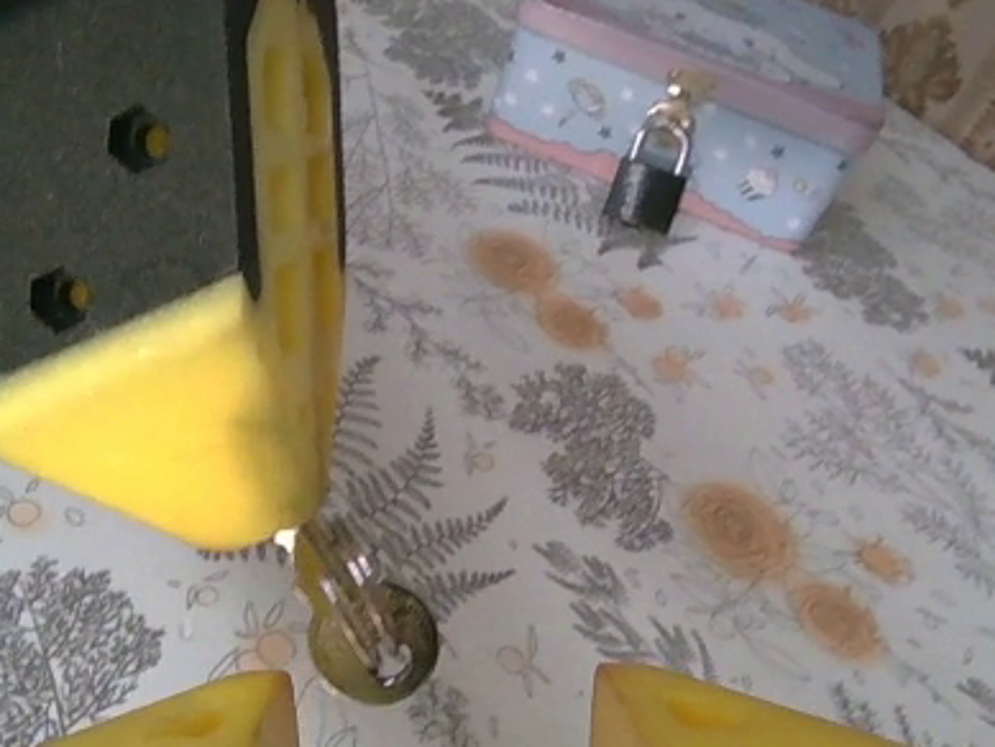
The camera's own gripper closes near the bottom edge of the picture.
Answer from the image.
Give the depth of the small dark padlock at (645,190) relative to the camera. Approx. 460 mm.
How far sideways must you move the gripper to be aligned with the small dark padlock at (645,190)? Right: 99 mm.
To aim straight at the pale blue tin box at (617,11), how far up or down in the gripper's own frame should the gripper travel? Up: 13 mm.
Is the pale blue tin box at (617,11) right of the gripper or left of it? Right.
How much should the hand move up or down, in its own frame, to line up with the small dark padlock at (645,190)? Down: 62 mm.
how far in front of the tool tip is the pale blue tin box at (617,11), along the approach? Approx. 416 mm.
